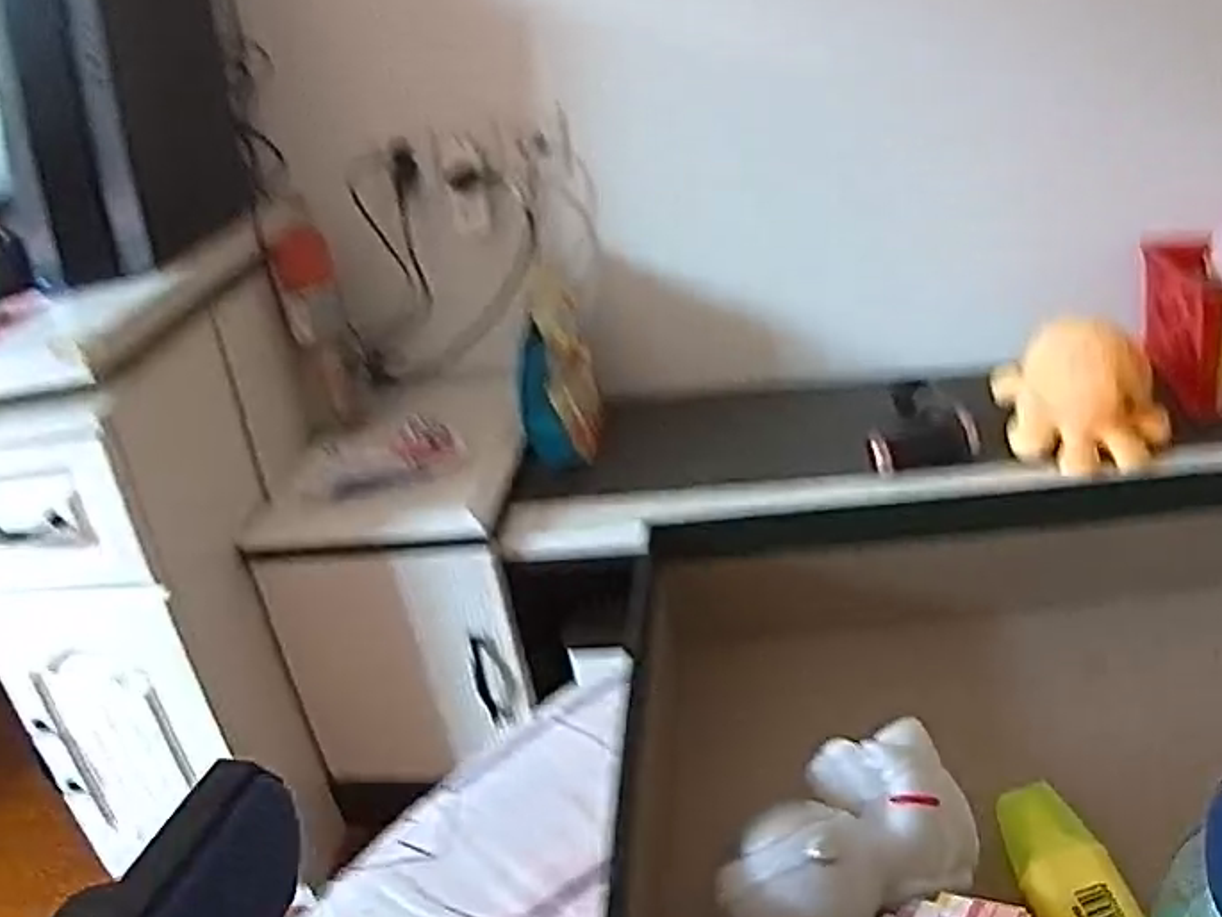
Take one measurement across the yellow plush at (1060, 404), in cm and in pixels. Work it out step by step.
Physical span: about 16.5 cm
Edges: (1010, 419), (1151, 378)
Span in the image = sqrt((1151 - 1010)^2 + (419 - 378)^2) = 147 px
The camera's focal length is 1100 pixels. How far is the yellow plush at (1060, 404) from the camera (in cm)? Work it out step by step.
Distance = focal length * physical span / span in the image = 1100 * 16.5 / 147 = 123.5 cm
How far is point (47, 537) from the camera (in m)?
0.93
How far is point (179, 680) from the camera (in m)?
1.01
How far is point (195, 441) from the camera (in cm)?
105.0
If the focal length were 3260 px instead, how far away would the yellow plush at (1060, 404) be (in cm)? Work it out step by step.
Distance = focal length * physical span / span in the image = 3260 * 16.5 / 147 = 365.9 cm
